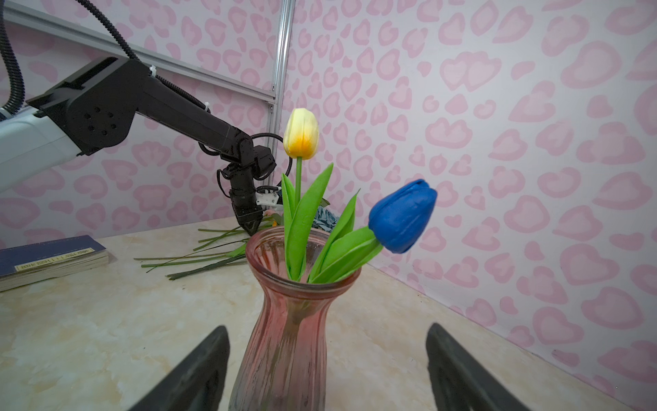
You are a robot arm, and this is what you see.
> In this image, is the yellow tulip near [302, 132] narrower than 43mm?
yes
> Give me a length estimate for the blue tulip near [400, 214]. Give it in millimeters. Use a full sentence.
The actual length of the blue tulip near [400, 214] is close to 41mm.
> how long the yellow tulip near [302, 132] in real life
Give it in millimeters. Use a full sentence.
The longest visible dimension of the yellow tulip near [302, 132] is 43mm.
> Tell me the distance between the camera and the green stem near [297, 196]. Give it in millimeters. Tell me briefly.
The depth of the green stem near [297, 196] is 214mm.
